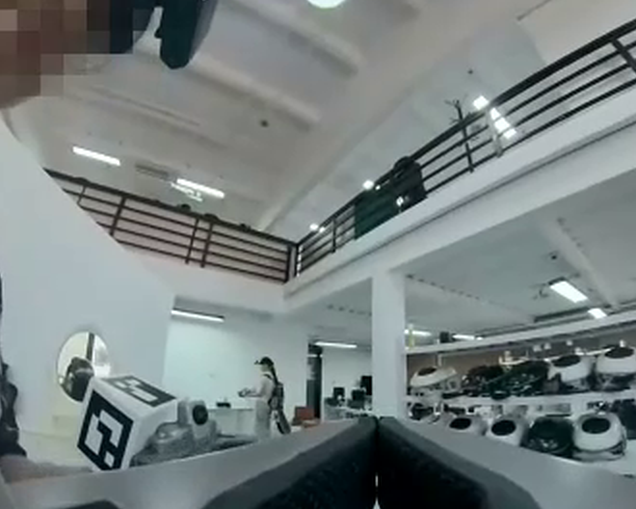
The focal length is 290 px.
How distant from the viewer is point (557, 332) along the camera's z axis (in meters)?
1.369

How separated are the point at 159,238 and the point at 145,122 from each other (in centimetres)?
337.4

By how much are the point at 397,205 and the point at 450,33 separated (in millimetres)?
2460

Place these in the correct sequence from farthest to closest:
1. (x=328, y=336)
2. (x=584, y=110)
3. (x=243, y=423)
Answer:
(x=328, y=336), (x=243, y=423), (x=584, y=110)

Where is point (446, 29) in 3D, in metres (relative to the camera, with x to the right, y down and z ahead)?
(1.557, -3.067, 3.181)

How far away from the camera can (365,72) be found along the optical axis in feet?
15.420

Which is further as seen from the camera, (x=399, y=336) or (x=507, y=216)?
(x=399, y=336)

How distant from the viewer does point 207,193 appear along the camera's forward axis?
25.355 ft

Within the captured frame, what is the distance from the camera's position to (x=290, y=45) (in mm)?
4512

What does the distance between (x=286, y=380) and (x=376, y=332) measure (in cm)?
349.3

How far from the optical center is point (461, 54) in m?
3.042

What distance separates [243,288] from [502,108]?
14.001ft

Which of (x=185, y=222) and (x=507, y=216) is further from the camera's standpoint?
(x=185, y=222)

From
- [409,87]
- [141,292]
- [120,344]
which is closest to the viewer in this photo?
[120,344]

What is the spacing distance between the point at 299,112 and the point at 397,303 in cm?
440.1

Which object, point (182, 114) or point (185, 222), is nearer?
point (185, 222)

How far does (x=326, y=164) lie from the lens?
525.6cm

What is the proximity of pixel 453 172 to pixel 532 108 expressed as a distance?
3.426ft

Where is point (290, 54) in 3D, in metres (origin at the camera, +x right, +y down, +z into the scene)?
(-0.592, -3.445, 4.679)

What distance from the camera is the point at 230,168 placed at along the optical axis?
729.5cm

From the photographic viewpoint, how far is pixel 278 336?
570.8cm

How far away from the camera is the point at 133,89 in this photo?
17.114 feet

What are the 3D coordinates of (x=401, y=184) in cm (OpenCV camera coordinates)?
(95.9, -84.0, 329.8)
